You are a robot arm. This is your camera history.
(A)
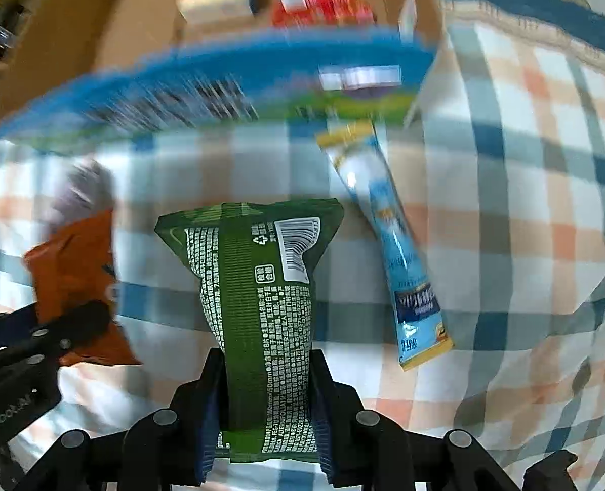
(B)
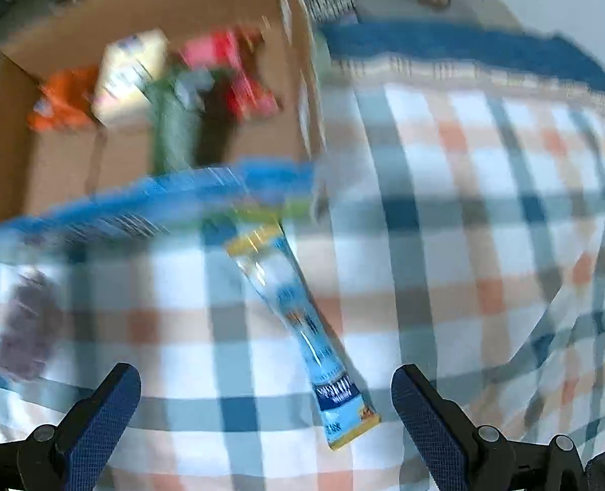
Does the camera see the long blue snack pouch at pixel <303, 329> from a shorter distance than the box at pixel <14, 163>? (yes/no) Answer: yes
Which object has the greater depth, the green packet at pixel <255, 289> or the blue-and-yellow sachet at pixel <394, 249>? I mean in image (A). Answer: blue-and-yellow sachet
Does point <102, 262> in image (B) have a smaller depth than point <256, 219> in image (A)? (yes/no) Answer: no
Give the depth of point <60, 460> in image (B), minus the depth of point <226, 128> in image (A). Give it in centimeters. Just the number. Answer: -17.9
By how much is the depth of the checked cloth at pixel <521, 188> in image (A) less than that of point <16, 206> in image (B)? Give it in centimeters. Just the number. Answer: 3.8
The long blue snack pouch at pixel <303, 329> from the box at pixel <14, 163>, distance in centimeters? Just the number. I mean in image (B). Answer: 35.7
